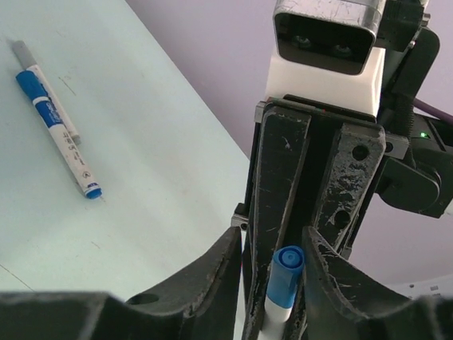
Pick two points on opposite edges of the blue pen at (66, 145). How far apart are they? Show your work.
Physical span ≈ 14.6 cm
Opposite edges: (22, 71), (97, 197)
Apparent span = √((97 - 22)² + (197 - 71)²) = 147 px
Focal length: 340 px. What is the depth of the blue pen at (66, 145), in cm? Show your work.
Depth = focal length · physical span / apparent span = 340 · 14.6 / 147 = 33.8 cm
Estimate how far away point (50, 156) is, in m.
0.331
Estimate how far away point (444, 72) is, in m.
0.563
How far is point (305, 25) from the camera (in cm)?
13.7
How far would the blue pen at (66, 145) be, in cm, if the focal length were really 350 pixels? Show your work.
Depth = focal length · physical span / apparent span = 350 · 14.6 / 147 = 34.8 cm
